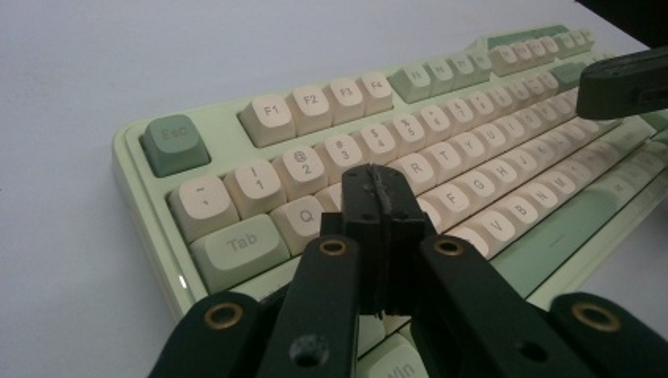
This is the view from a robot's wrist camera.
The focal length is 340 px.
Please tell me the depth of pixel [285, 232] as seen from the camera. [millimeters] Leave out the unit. 116
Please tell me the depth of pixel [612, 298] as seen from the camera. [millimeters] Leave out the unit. 175
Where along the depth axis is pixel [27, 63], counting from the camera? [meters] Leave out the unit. 0.170
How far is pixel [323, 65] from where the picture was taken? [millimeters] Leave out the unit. 231
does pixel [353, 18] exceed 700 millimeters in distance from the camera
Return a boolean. false
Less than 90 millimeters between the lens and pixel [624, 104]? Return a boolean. false
